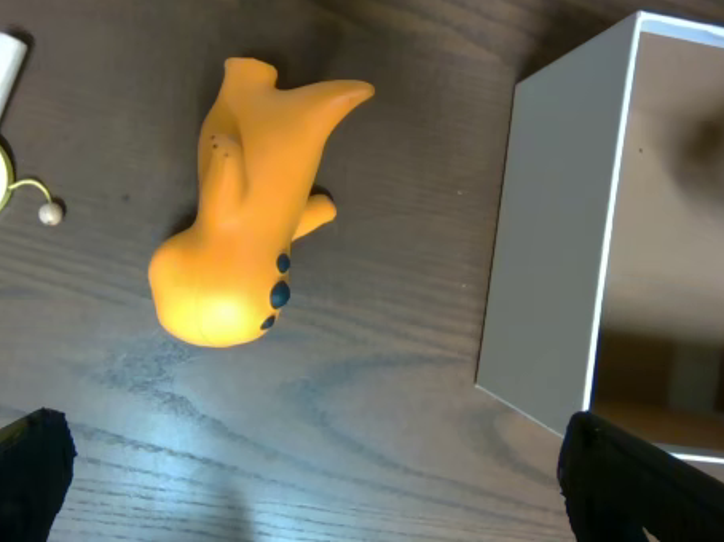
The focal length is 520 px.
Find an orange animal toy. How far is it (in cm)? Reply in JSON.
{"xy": [220, 263], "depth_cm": 23.3}
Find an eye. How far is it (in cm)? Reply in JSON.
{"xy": [281, 289], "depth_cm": 24.3}
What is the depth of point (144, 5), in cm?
28.7
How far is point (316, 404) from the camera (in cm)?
30.4
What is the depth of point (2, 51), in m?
0.264
